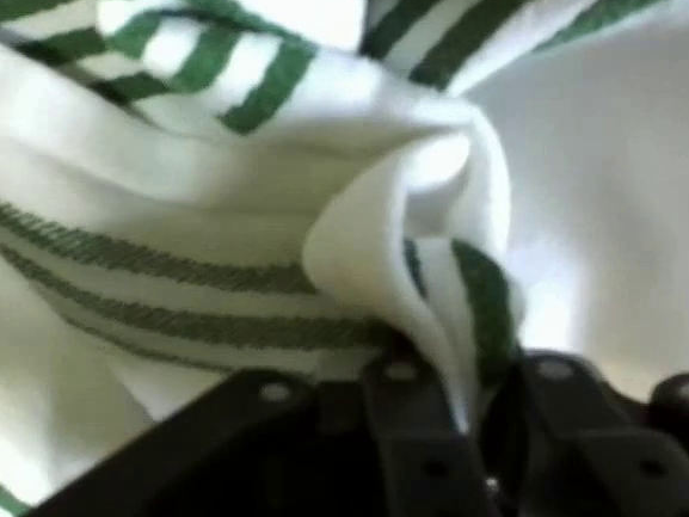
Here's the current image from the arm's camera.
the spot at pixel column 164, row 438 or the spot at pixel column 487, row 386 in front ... spot at pixel column 164, row 438
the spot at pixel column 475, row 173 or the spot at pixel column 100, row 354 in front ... spot at pixel column 475, row 173
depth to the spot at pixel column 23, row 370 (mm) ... 173
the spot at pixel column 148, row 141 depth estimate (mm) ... 169
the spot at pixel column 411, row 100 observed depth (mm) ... 153
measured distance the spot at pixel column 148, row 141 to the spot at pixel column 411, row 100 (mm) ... 53
